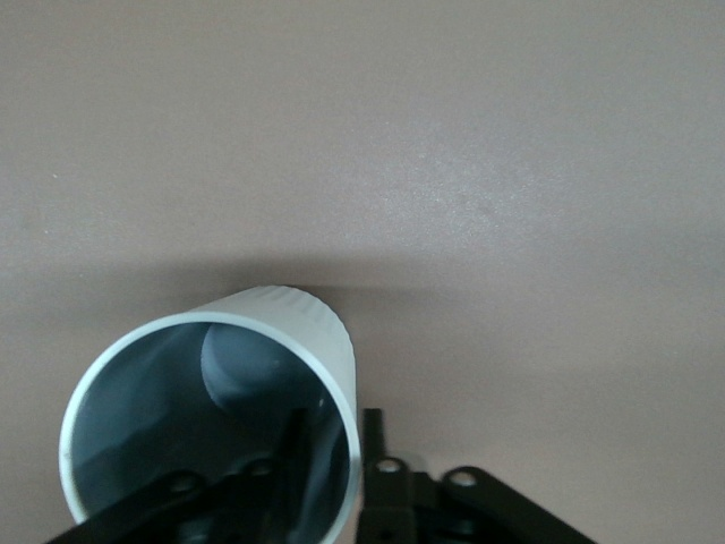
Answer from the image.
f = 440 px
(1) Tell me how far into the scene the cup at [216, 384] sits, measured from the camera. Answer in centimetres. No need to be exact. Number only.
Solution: 22
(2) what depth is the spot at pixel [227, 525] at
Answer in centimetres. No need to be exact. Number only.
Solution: 9
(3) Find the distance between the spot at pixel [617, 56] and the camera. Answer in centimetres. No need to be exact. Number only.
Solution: 20
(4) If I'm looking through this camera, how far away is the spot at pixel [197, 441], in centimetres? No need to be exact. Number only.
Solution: 19
